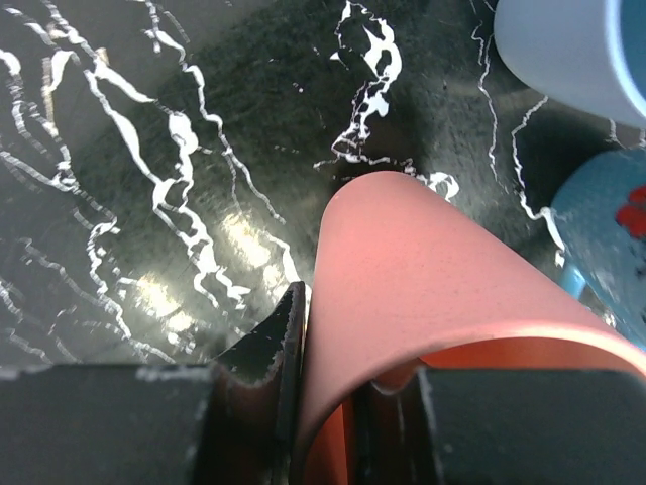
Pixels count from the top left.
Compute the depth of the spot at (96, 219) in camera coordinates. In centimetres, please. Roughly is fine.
22 cm
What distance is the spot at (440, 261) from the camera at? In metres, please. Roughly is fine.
0.10 m
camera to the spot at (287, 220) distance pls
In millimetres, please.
220 mm
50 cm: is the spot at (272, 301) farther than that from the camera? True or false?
false
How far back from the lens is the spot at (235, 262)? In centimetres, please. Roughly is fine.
23 cm
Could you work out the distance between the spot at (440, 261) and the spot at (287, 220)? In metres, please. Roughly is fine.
0.13 m
